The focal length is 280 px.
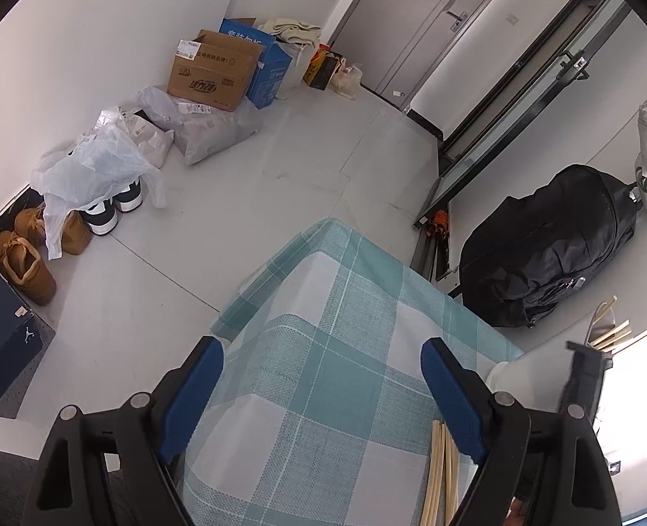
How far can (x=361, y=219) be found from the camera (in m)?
1.020

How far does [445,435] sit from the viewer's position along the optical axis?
21.9 centimetres

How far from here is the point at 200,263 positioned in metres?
0.652

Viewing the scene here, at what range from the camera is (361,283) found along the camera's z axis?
272 mm

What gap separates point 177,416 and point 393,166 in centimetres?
147.0

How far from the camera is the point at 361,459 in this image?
17.8 cm

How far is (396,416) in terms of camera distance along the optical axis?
213 millimetres

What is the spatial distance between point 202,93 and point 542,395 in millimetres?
1072

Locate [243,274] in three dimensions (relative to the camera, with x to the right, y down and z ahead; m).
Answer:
(-0.202, 0.027, 0.696)

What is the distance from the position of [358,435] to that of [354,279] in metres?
0.143

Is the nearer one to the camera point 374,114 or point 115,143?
point 115,143

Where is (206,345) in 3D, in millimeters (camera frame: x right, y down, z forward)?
(-44, 31, 97)

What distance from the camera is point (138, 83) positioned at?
625mm

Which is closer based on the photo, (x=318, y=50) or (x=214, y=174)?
(x=214, y=174)

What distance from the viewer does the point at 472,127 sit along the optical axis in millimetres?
1670

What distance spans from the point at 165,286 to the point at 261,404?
0.523 m

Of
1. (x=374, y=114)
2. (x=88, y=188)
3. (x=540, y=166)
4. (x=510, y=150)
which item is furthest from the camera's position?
(x=374, y=114)

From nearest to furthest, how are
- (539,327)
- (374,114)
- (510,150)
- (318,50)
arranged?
(539,327) → (510,150) → (318,50) → (374,114)

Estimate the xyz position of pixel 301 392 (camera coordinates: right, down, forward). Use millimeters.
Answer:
(-16, 93, 189)

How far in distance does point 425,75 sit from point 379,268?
7.382 ft

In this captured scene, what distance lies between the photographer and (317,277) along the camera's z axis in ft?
0.824

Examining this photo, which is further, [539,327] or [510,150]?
[510,150]

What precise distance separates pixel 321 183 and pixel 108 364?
0.893m
